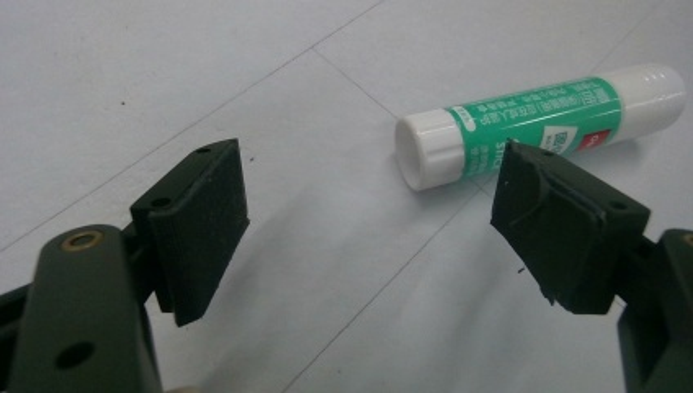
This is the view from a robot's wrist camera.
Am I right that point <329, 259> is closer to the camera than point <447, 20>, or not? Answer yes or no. Yes.
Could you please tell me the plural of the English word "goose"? Geese
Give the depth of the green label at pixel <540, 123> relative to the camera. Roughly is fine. 11 cm.
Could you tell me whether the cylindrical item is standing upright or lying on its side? Lying on its side
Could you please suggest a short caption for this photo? Glue stick near gripper jaws
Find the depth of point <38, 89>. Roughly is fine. 14 cm.
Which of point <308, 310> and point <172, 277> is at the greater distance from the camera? Point <308, 310>.
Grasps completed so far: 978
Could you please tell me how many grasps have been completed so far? 978 grasps
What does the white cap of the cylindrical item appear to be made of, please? It appears to be made of plastic.
